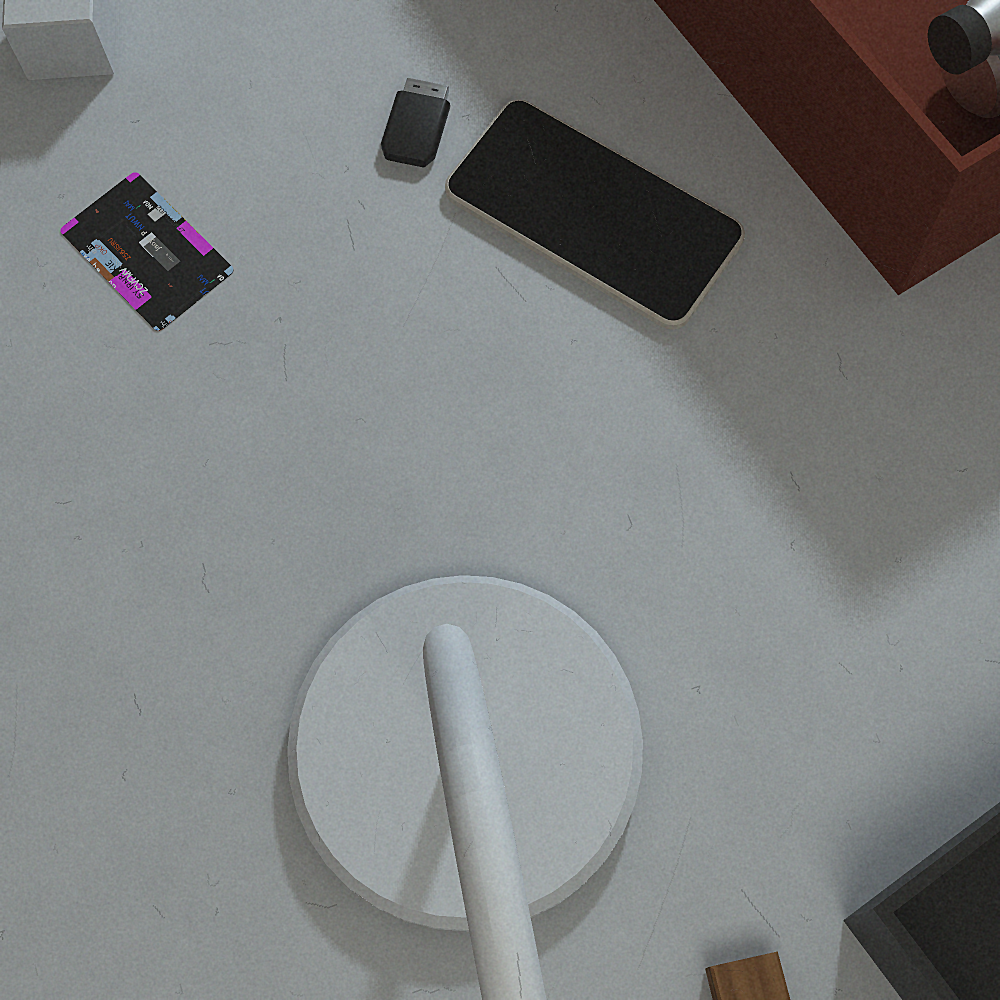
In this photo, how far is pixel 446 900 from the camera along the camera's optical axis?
68.0cm

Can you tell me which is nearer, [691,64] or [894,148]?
[894,148]

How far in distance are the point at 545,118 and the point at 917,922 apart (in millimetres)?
459

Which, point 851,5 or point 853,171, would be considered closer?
point 853,171

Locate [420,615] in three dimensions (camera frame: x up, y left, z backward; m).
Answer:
(-0.056, 0.038, -0.725)

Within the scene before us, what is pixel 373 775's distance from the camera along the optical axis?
700 mm

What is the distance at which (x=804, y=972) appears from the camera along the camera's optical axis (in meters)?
0.684

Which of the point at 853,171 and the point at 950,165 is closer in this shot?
the point at 950,165

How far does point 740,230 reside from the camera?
0.806m

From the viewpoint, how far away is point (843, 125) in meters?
0.756

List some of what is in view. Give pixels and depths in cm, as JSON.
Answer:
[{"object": "plug", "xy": [416, 123], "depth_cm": 83.0}, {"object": "cube", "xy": [61, 36], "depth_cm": 82.0}]

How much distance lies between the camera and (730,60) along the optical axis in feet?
2.706

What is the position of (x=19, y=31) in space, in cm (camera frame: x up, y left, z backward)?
(25.3, 25.9, -81.3)

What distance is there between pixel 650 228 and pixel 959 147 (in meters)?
0.179

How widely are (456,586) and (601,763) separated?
110 mm

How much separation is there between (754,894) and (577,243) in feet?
1.133

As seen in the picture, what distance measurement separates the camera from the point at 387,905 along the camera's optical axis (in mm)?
682

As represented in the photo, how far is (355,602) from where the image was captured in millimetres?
747
